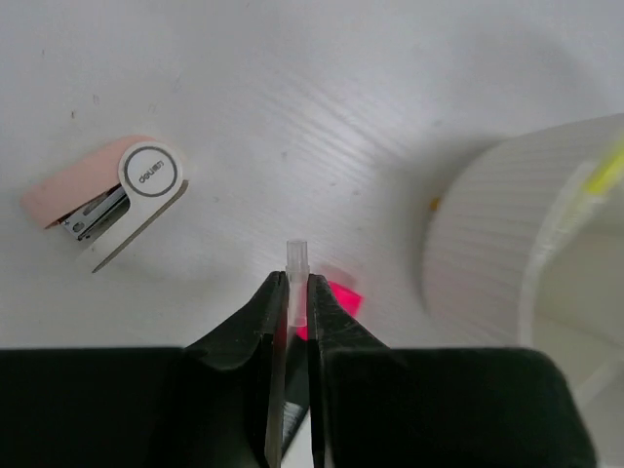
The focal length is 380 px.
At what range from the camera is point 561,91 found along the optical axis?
229mm

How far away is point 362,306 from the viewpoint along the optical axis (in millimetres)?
217

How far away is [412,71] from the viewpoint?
20.5cm

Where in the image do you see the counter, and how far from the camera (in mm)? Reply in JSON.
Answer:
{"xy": [293, 97], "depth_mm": 192}

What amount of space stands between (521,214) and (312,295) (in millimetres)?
85

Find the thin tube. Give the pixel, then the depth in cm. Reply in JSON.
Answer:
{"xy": [297, 255], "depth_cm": 15.1}

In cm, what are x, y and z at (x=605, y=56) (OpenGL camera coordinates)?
(17.9, 11.3, -23.3)

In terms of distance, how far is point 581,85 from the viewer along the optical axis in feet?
0.76

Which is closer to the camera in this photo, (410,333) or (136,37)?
(136,37)

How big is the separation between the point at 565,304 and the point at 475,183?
0.07m

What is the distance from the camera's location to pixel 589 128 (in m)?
0.15

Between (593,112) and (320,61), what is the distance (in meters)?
0.18

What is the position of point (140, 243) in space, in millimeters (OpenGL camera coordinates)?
(-84, -2, -184)

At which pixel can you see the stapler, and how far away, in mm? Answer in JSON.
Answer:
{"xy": [108, 200], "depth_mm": 161}

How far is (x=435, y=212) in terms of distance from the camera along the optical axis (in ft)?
0.72

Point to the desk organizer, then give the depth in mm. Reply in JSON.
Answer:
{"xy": [487, 245], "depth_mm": 150}

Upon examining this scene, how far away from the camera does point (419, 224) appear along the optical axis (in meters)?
0.22

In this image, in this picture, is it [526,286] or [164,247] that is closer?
[526,286]

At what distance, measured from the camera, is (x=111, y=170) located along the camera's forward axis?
0.16 m

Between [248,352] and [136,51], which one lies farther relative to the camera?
[136,51]

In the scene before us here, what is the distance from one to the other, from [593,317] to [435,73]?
142mm
